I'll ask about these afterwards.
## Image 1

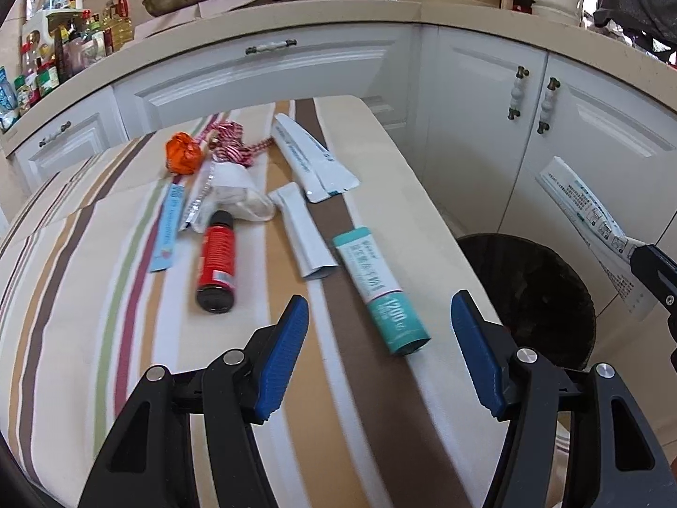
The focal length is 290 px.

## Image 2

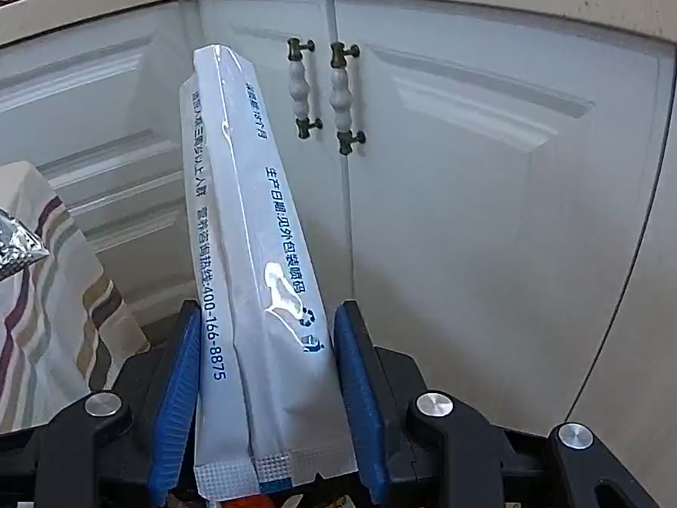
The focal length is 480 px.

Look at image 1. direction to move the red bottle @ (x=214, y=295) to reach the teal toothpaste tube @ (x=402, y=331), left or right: right
